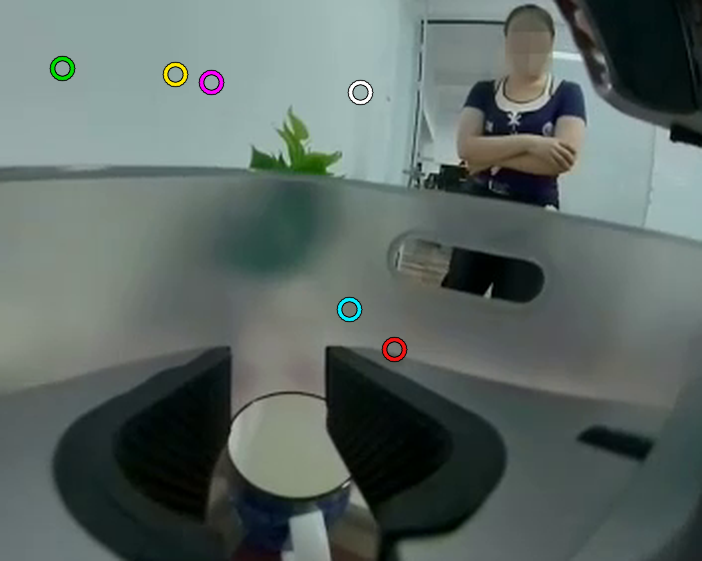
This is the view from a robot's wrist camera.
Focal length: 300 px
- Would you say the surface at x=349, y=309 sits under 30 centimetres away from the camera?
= yes
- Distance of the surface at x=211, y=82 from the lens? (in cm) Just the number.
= 35.2
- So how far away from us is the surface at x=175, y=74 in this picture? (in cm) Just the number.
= 28.7
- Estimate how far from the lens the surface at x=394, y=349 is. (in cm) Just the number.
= 19.3
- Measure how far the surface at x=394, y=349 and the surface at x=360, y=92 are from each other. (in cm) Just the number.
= 103.6
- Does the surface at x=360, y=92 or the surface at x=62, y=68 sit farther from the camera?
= surface at x=360, y=92
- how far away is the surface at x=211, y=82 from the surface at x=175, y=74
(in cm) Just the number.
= 7.4
